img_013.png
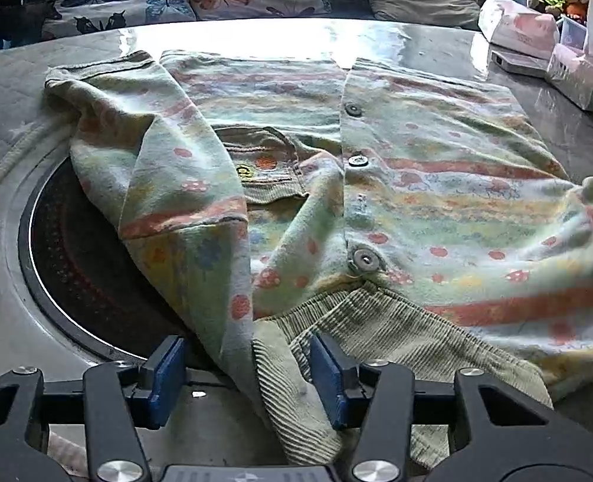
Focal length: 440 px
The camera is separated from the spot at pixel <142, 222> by 19.2 centimeters.
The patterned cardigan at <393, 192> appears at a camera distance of 25.7 centimeters.
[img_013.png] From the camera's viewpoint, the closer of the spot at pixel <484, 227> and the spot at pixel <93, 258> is the spot at pixel <93, 258>.
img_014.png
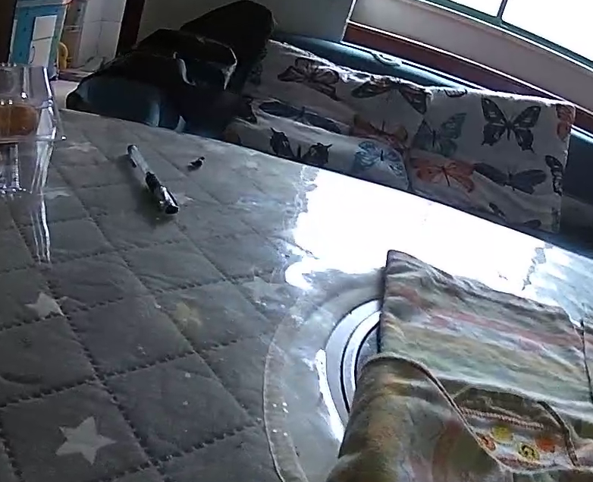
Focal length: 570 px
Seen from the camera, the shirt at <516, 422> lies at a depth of 28.2 centimeters.
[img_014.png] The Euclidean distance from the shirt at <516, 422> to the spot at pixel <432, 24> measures 257.4 centimeters.
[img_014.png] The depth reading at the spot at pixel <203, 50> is 150.8 centimeters.
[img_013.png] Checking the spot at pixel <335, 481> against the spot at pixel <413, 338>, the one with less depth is the spot at pixel <335, 481>.
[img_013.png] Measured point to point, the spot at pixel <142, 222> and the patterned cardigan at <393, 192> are 14.5 centimeters apart.
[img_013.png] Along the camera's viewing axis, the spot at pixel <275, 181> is 25.0 centimeters out.
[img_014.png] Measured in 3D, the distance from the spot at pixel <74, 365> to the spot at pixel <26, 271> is 9.2 centimeters.
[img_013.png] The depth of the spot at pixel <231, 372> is 15.8 centimeters.
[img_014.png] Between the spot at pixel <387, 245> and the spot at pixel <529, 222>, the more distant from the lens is the spot at pixel <529, 222>.
